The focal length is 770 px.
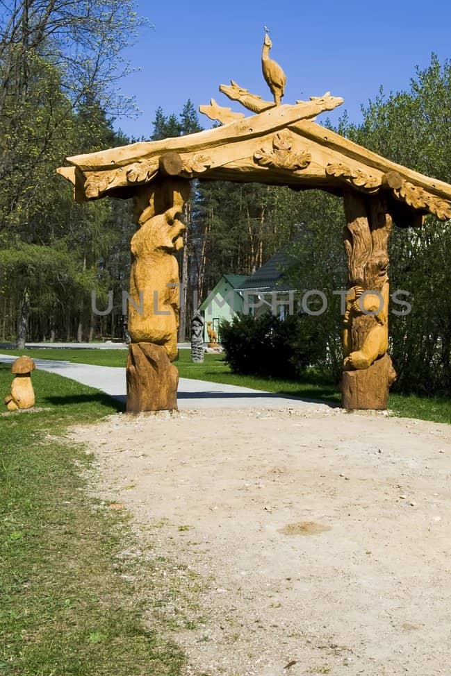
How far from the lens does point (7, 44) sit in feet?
61.7

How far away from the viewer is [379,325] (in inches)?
443

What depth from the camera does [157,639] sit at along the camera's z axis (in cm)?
376

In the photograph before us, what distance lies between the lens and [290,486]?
261 inches

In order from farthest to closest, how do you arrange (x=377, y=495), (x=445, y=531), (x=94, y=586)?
1. (x=377, y=495)
2. (x=445, y=531)
3. (x=94, y=586)

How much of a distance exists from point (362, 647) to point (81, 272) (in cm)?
3114

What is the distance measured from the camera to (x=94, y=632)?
3806 millimetres

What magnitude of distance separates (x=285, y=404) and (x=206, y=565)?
7.51m

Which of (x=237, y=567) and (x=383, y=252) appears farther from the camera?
(x=383, y=252)

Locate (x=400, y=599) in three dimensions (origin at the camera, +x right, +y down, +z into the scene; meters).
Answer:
(0.95, 1.41, 4.22)

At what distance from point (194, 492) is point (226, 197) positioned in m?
42.8

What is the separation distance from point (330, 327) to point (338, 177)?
20.4 ft

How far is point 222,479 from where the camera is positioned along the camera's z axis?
6.91m

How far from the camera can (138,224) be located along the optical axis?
417 inches

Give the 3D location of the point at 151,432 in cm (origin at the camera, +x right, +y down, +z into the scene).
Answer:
(-89, 113, 935)

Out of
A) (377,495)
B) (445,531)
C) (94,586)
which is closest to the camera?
(94,586)

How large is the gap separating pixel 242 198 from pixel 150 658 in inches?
1746

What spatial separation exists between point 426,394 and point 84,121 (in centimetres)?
1229

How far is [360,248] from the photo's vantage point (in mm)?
11445

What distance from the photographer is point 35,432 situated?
969 centimetres

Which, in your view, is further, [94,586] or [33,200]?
[33,200]

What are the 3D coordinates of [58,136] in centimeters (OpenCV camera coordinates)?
(-437, -528, 2007)

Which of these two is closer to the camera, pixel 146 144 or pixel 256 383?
pixel 146 144
